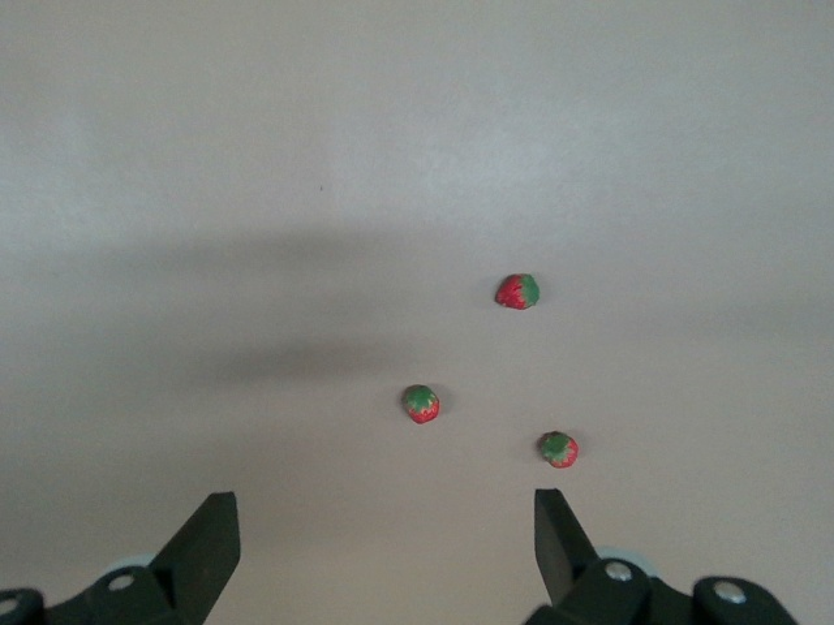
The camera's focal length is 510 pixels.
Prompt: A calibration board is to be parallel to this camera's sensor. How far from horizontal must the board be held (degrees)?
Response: Roughly 13 degrees.

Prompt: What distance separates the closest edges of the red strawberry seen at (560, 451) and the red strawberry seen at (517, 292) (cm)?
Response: Roughly 12.8 centimetres.

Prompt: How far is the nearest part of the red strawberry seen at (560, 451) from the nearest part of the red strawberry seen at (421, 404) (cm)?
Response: Roughly 10.8 centimetres.

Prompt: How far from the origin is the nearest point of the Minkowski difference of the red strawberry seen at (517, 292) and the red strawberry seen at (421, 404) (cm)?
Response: Roughly 10.1 centimetres.

